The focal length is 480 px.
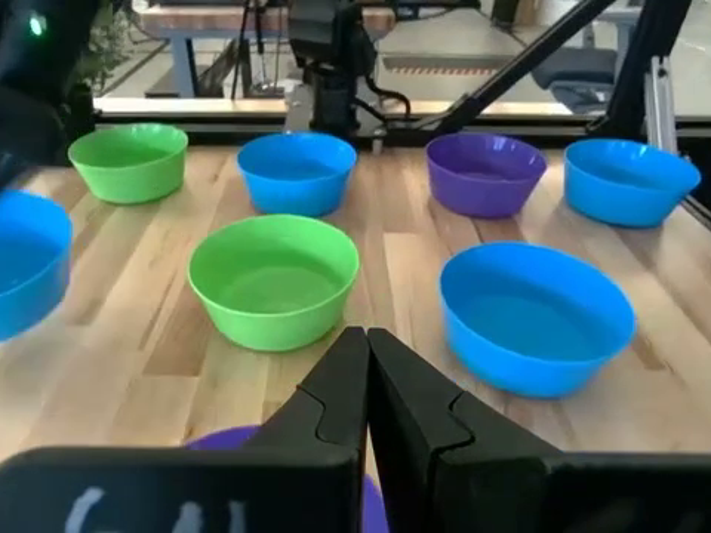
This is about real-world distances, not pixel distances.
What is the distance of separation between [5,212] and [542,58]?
572mm

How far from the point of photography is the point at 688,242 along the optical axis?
1.513 ft

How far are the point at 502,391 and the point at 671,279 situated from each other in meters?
0.213

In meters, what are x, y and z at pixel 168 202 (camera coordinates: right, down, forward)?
(-0.197, -0.067, 0.492)

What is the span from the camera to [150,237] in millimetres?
438

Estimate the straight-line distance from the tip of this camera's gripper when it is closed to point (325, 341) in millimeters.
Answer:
233

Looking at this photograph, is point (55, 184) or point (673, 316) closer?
point (673, 316)

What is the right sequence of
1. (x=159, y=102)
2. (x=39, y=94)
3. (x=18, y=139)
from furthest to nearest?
(x=159, y=102) > (x=39, y=94) > (x=18, y=139)

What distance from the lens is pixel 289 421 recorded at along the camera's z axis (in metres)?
0.063

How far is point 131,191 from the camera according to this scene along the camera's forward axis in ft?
1.550

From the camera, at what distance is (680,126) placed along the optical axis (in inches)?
25.21

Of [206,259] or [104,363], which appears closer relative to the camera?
[104,363]

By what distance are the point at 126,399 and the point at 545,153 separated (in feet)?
1.824

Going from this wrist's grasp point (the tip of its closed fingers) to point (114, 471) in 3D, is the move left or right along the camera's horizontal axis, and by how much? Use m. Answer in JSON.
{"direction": "left", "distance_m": 0.021}

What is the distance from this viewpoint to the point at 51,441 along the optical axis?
0.865ft

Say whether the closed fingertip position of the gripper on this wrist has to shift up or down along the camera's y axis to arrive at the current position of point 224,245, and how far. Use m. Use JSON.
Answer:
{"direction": "up", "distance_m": 0.037}

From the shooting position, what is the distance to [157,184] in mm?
482

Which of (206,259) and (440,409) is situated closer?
(440,409)

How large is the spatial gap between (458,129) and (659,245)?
0.911ft

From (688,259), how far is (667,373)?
0.161 m

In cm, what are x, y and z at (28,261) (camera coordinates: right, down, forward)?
(-22.8, -0.4, 32.0)

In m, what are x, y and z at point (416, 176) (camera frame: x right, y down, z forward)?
(0.069, -0.103, 0.558)

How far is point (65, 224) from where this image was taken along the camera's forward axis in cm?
31.2

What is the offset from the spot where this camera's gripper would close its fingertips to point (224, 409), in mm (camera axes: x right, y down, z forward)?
(-84, 68, 179)

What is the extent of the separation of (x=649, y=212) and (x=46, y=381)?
515 mm

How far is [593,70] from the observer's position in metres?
2.199

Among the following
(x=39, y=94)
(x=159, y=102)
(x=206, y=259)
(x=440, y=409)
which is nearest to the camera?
(x=440, y=409)
